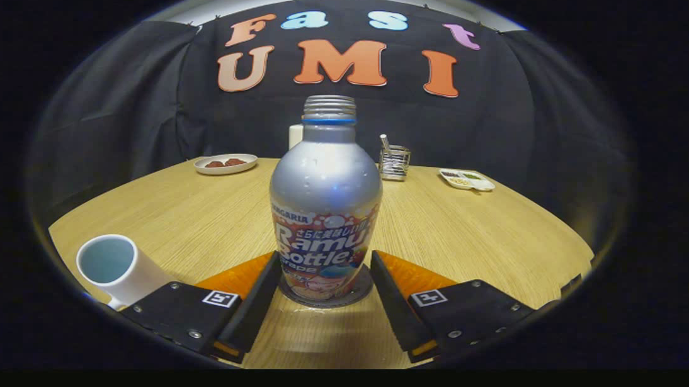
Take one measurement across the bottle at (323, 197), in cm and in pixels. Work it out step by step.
True size ≈ 5.9 cm
Endpoints: (270, 184), (377, 211)
Size in pixels = √((377 − 270)² + (211 − 184)²) = 110 px
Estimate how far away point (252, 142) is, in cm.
79.5
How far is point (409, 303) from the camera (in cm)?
7.4
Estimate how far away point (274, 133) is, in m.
0.77
